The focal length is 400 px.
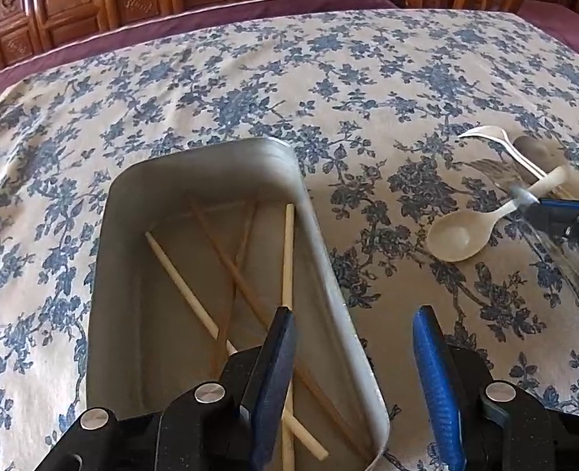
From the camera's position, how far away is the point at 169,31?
0.931m

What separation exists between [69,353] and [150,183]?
0.416 feet

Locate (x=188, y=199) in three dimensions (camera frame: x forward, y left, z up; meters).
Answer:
(0.278, 0.073, 0.025)

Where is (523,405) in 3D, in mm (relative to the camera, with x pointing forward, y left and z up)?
(66, -47, -36)

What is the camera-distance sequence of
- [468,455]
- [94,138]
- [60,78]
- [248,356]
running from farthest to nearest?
[60,78] > [94,138] > [248,356] > [468,455]

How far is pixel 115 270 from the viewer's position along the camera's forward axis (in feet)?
0.711

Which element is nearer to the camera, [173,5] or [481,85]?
[481,85]

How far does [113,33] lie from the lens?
1.013 meters

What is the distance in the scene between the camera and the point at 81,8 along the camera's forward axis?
1013 mm

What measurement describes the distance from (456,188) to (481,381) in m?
0.235

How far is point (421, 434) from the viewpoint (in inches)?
6.82

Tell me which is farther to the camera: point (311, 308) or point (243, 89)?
point (243, 89)

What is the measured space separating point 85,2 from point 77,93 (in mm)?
859

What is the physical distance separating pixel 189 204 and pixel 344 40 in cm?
35.9

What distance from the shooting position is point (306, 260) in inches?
9.92

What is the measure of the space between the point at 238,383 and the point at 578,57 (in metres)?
0.701

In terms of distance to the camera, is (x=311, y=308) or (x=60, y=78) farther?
(x=60, y=78)

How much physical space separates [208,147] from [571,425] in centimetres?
24.6

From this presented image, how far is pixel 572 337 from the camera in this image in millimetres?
191

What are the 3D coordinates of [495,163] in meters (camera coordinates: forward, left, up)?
(0.302, -0.175, 0.062)

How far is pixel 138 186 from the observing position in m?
0.255

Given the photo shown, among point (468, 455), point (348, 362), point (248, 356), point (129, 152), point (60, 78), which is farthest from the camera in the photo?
point (60, 78)

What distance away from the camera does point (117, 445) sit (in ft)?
0.237
